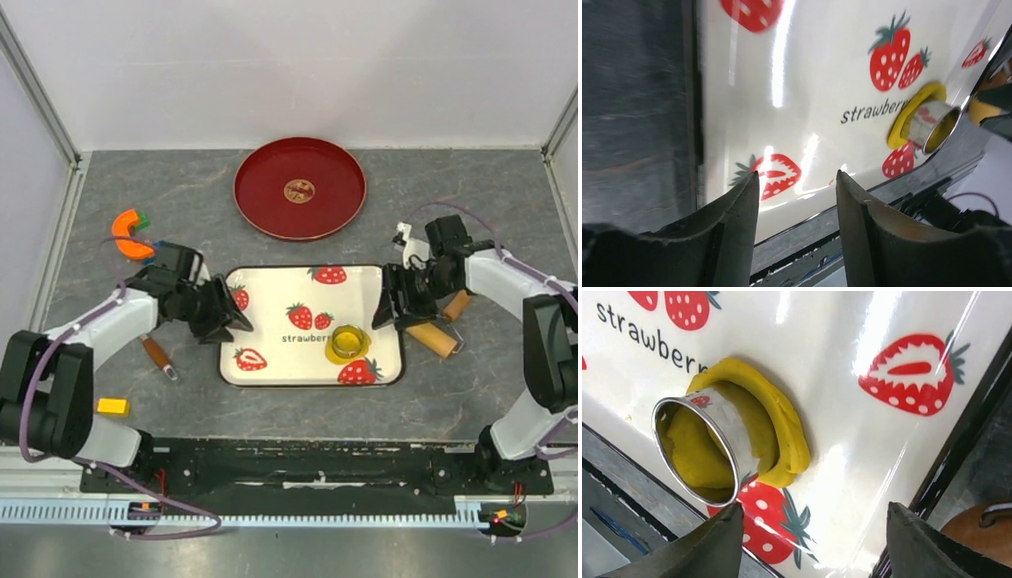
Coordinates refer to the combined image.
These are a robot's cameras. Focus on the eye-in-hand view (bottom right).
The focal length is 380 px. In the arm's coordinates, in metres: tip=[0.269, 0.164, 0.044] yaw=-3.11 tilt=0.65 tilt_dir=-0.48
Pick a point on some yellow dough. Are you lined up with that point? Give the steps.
Yellow dough: at (786, 430)
Spot straight below the gripper: (860, 467)
Offset right in the image ≈ -0.036 m
Offset up in the image ≈ 0.012 m
Image right, in the arm's axes = (cos(yaw), sin(yaw)) = (cos(-3.11), sin(-3.11)) = (-1.000, -0.032)
Image up, in the arm's axes = (-sin(yaw), cos(yaw)) = (0.032, -1.000)
Move = offset right · image right + offset up · image up = -0.036 · (-1.000, -0.032) + 0.012 · (0.032, -1.000) = (0.036, -0.011) m
Target = tip + move = (0.269, 0.164) + (0.036, -0.011) = (0.305, 0.153) m
Distance to move = √(0.036² + (-0.011)²) = 0.038 m
Lined up (within 0.02 m)? 0.038 ≥ 0.02, so no
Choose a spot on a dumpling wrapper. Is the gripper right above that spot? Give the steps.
Dumpling wrapper: at (690, 452)
Spot straight below the gripper: (860, 467)
Offset right in the image ≈ -0.091 m
Offset up in the image ≈ -0.010 m (measured parallel to the ground, though from here the point appears above the landing spot)
Image right, in the arm's axes = (cos(yaw), sin(yaw)) = (cos(-3.11), sin(-3.11)) = (-1.000, -0.032)
Image up, in the arm's axes = (-sin(yaw), cos(yaw)) = (0.032, -1.000)
Move = offset right · image right + offset up · image up = -0.091 · (-1.000, -0.032) + (-0.010) · (0.032, -1.000) = (0.091, 0.013) m
Target = tip + move = (0.269, 0.164) + (0.091, 0.013) = (0.360, 0.177) m
Distance to move = √(0.091² + 0.013²) = 0.092 m
Lined up (within 0.02 m)? 0.092 ≥ 0.02, so no
